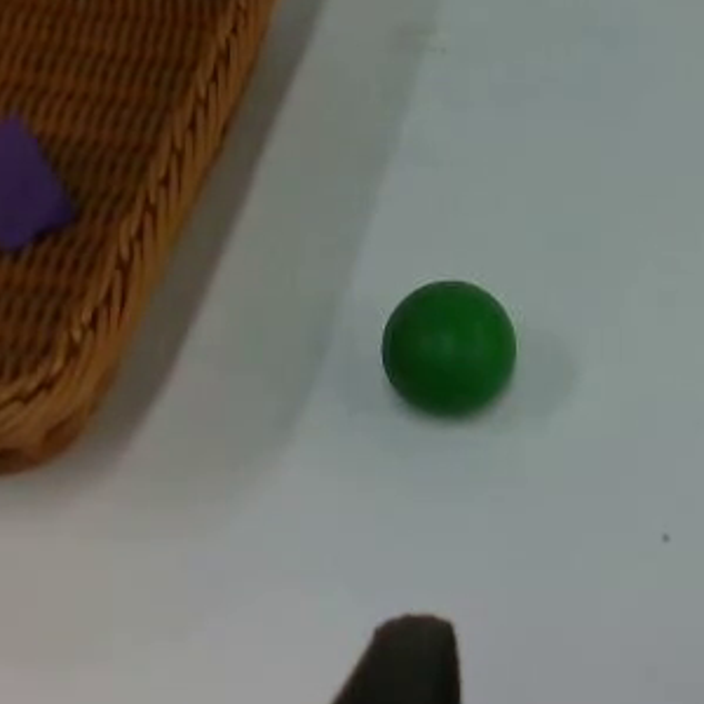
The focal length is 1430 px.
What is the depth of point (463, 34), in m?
0.608
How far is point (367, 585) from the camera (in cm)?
43.3
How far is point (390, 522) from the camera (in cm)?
44.8
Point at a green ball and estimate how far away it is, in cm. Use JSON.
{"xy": [449, 336], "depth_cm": 45.2}
